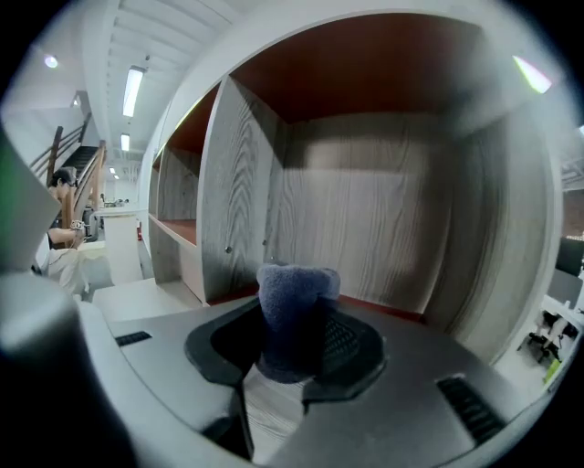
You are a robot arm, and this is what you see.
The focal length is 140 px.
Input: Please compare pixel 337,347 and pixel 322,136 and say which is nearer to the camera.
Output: Pixel 337,347.
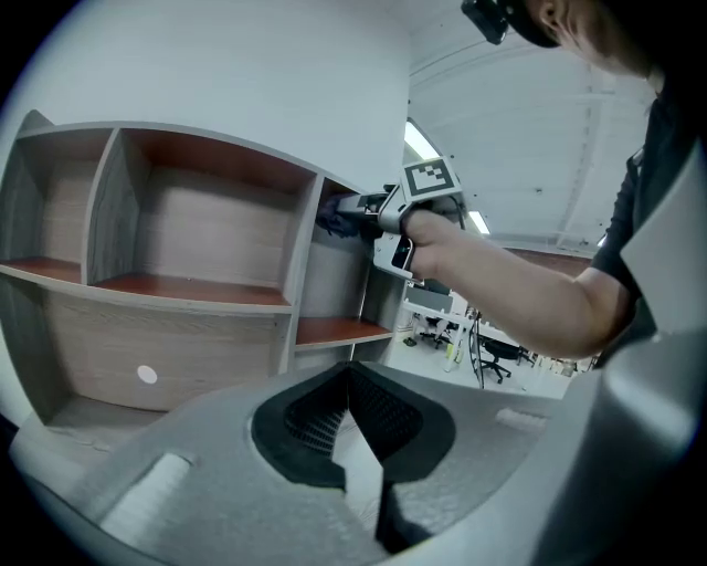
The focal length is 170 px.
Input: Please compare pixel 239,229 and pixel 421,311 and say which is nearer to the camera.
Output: Pixel 239,229.
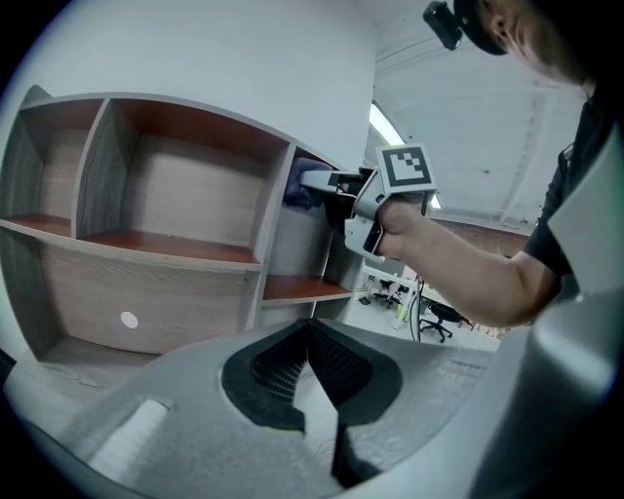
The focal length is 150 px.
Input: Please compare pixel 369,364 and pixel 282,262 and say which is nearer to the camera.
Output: Pixel 369,364.
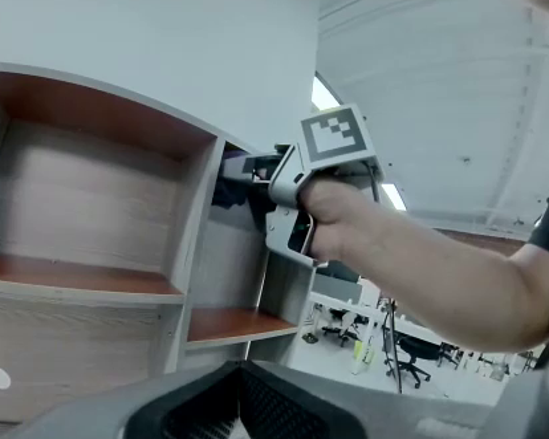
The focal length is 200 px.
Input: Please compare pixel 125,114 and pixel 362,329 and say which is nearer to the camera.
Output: Pixel 125,114.
